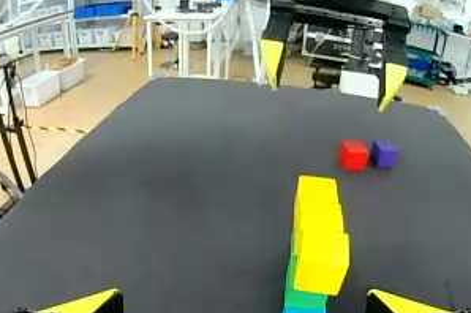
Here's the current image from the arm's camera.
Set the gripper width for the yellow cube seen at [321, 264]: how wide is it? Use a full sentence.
Width-wise, the yellow cube seen at [321, 264] comes in at 32 mm.

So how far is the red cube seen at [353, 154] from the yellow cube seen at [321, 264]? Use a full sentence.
distance from the red cube seen at [353, 154] to the yellow cube seen at [321, 264] is roughly 274 mm

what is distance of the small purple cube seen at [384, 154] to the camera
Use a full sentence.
Relative to the camera, the small purple cube seen at [384, 154] sits at a depth of 450 mm.

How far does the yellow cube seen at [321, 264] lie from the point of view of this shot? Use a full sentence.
In this image, the depth of the yellow cube seen at [321, 264] is roughly 194 mm.

